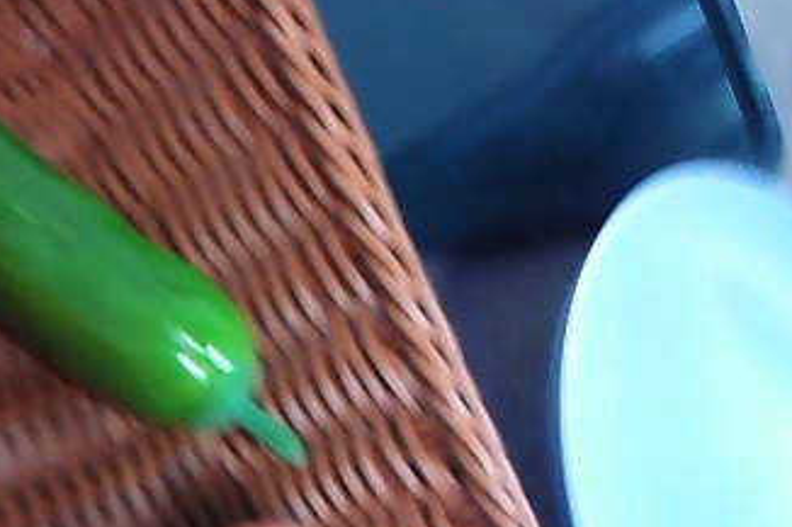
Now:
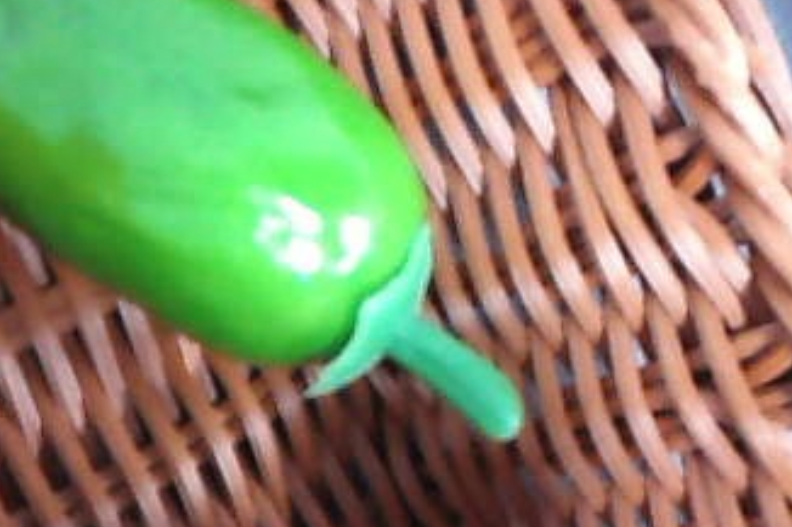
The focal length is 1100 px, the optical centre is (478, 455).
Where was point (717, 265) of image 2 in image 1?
[403, 382]
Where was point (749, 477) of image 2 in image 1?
[425, 493]
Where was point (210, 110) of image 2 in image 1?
[154, 296]
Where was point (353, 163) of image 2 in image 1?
[222, 324]
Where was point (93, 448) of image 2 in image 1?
[59, 481]
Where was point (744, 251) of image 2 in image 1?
[416, 376]
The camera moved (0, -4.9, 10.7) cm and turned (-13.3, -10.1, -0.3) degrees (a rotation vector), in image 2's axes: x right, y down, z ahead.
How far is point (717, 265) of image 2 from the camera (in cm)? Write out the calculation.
Match in image 1: (403, 382)
Lens distortion: small
With the camera's turn undone = (403, 382) rotated by (13.3, 10.1, 0.3) degrees = (600, 115)
Disparity in y = 115 - 265 = -150 px
Pixels from centre = 115 - 455 = -340 px
Depth = (focal length × move down - pixels from centre × move ahead) / disparity = (1100 × (-4.9) - (-340) × 10.7) / (-150) = (-5390 - (-3638)) / (-150) = -1752 / (-150) = 11.7 cm
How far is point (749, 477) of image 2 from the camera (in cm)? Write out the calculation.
Match in image 1: (425, 493)
Lens distortion: small
With the camera's turn undone = (425, 493) rotated by (13.3, 10.1, 0.3) degrees = (622, 234)
Disparity in y = 234 - 477 = -243 px
Pixels from centre = 234 - 455 = -221 px
Depth = (focal length × move down - pixels from centre × move ahead) / disparity = (1100 × (-4.9) - (-221) × 10.7) / (-243) = (-5390 - (-2364.7)) / (-243) = -3025.3 / (-243) = 12.4 cm
